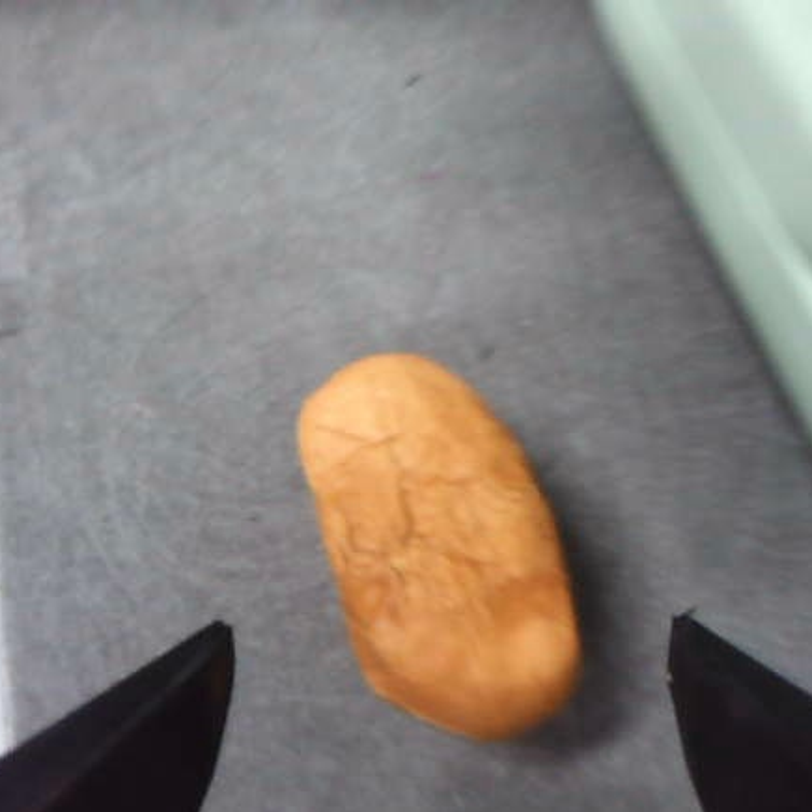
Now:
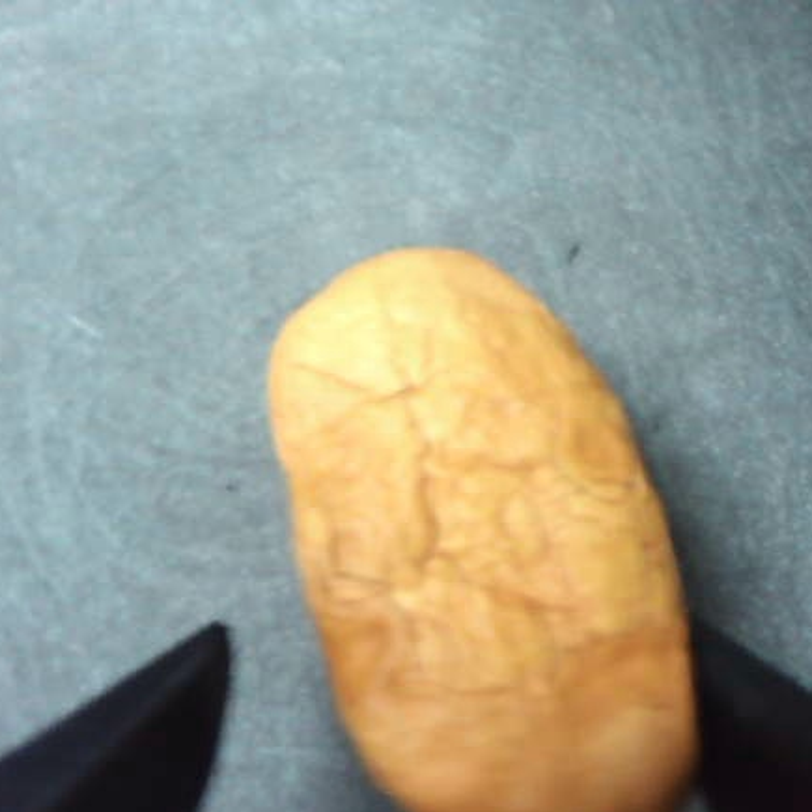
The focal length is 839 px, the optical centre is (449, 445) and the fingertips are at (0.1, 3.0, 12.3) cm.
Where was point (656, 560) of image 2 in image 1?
[546, 535]
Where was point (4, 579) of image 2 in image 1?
[91, 587]
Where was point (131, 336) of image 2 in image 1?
[178, 416]
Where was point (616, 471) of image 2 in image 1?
[518, 482]
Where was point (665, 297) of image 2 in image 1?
[549, 382]
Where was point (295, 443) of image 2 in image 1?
[321, 474]
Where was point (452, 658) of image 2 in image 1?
[427, 594]
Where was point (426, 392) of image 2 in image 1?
[401, 440]
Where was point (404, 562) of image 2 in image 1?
[394, 541]
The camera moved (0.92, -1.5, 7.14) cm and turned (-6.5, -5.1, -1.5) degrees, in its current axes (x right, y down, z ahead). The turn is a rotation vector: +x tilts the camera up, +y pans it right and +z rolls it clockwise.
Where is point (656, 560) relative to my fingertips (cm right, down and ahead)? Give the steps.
Match in image 1: (546, 535)
Lens distortion: small
Without the rotation = (546, 535) rotated by (6.5, 5.1, 1.5) degrees = (621, 444)
Disparity in y = 444 − 560 = -116 px
Pixels from centre = 444 − 445 = -1 px
Depth = (focal length × move down − pixels from centre × move ahead) ÷ disparity = (839 × (-1.5) − (-1) × 7.14) ÷ (-116) = (-1258.5 − (-7.14)) ÷ (-116) = -1251.36 ÷ (-116) = 10.8 cm
Right of the camera = (x − centre x) × depth ÷ focal length = (656 − 449) × 10.8 ÷ 839 = 2.7 cm
Down from the camera = (y − centre y) × depth ÷ focal length = (560 − 445) × 10.8 ÷ 839 = 1.5 cm
From the fingertips = (right, down, depth) − fingertips = (2.7, 1.5, 10.8) − (0.1, 3.0, 12.3) = (2.6, -1.5, -1.5) cm
Between the fingers? no
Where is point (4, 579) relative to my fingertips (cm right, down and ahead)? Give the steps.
Match in image 1: (91, 587)
Lens distortion: small
Without the rotation = (91, 587) rotated by (6.5, 5.1, 1.5) degrees = (178, 479)
Disparity in x = 178 − 4 = 174 px
Pixels from centre = 178 − 449 = -271 px
Depth = (focal length × move right − pixels from centre × move ahead) ÷ disparity = (839 × 0.92 − (-271) × 7.14) ÷ 174 = (771.88 − (-1934.94)) ÷ 174 = 2706.82 ÷ 174 = 15.6 cm
Right of the camera = (x − centre x) × depth ÷ focal length = (4 − 449) × 15.6 ÷ 839 = -8.3 cm
Down from the camera = (y − centre y) × depth ÷ focal length = (579 − 445) × 15.6 ÷ 839 = 2.5 cm
From the fingertips = (right, down, depth) − fingertips = (-8.3, 2.5, 15.6) − (0.1, 3.0, 12.3) = (-8.4, -0.5, 3.3) cm
Between the fingers? no
